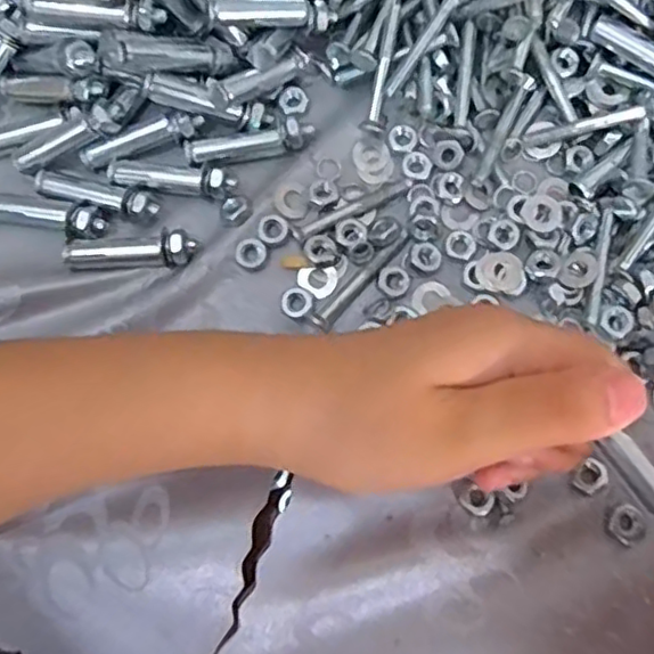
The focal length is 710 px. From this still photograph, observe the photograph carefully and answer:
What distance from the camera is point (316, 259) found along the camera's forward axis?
0.970 ft

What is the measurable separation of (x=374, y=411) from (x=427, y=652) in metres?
0.116

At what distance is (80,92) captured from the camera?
0.990 ft

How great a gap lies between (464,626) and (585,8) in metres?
0.256

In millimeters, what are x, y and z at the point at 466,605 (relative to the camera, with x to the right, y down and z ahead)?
(52, 102, 267)

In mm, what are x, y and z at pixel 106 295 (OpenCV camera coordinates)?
(-92, -14, 305)

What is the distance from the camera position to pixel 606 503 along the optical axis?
0.896 ft

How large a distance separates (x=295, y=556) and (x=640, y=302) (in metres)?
0.165

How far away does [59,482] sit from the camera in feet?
0.808

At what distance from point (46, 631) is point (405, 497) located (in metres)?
0.146

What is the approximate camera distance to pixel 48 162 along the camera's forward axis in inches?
12.21

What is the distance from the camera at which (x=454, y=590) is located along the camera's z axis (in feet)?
0.878

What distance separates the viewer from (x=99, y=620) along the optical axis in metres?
0.279

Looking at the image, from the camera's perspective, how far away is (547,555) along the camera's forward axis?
0.884ft

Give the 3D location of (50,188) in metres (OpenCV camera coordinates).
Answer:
(-0.119, -0.061, 0.310)

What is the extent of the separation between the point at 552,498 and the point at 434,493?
0.045 metres

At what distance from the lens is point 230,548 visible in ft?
0.889

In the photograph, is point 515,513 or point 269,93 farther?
point 269,93

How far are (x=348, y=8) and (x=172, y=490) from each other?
8.64 inches

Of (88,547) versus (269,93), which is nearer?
(88,547)

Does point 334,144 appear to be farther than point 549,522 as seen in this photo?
Yes
